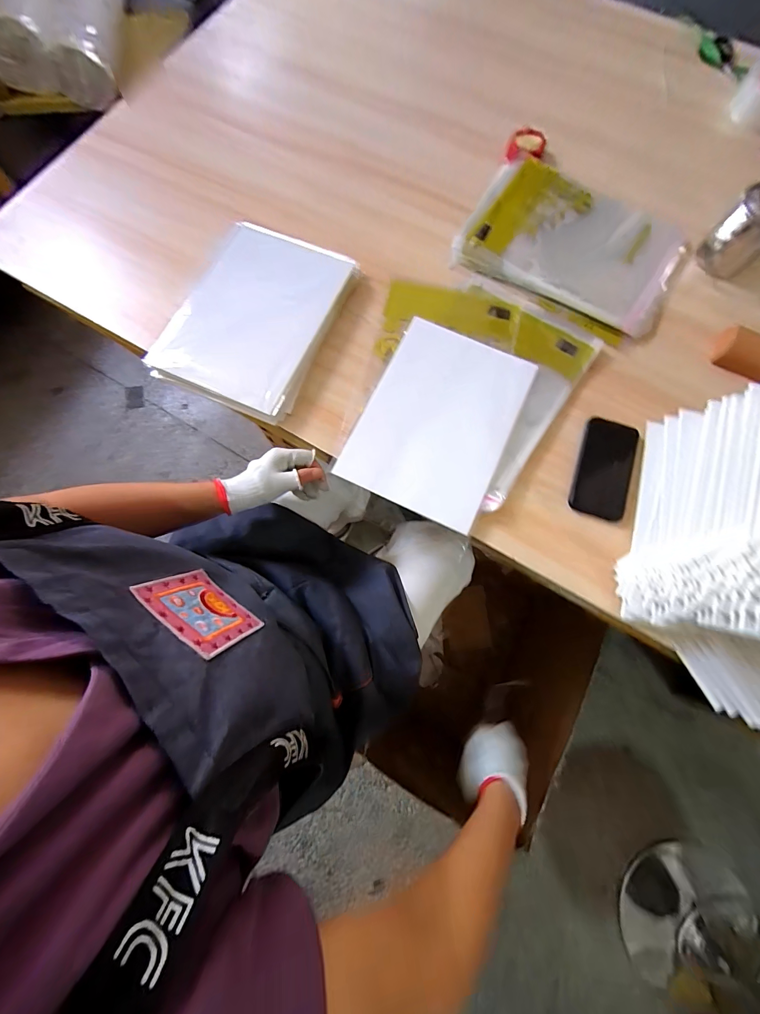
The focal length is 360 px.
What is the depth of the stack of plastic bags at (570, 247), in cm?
58.8
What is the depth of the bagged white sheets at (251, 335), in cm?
56.8
